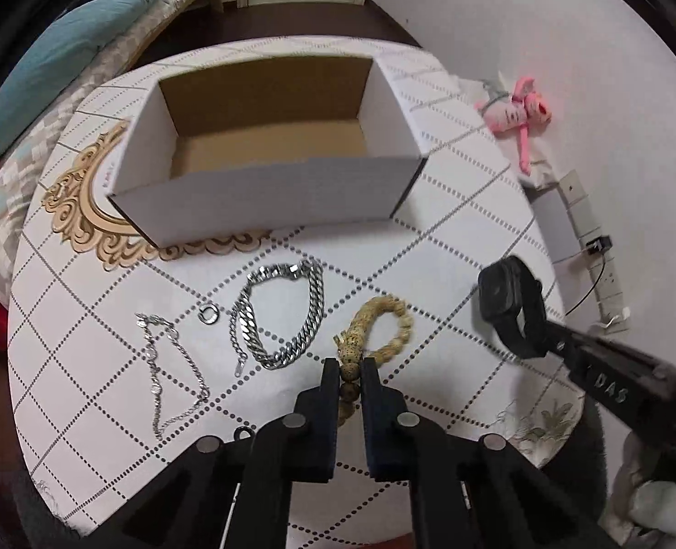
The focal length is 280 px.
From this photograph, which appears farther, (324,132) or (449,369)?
(324,132)

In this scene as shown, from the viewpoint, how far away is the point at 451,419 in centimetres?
16.2

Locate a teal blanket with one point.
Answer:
(62, 51)

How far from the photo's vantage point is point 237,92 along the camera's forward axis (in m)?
0.184

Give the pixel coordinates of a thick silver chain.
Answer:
(277, 316)

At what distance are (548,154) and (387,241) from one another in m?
0.757

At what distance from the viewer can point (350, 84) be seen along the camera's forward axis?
0.198 m

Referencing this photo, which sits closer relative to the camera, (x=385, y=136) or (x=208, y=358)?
(x=208, y=358)

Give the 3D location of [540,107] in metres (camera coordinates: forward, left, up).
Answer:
(0.495, -0.522, 0.456)

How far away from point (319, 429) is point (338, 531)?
13.5cm

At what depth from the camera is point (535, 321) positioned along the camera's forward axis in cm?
15.1

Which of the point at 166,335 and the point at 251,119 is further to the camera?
the point at 251,119

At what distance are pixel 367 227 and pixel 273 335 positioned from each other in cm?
10.0

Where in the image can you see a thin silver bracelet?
[167,370]

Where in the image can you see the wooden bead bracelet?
(382,329)

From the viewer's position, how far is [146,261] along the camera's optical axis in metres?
0.170

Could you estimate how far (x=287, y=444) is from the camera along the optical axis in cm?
6.5

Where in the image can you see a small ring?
(208,313)

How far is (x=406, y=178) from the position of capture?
0.513ft

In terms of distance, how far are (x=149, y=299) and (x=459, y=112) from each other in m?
0.361

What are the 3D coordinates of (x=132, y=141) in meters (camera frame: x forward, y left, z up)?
(0.123, 0.126, 0.084)

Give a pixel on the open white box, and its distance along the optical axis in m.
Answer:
(272, 165), 0.128 m

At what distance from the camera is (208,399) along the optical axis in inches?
5.83
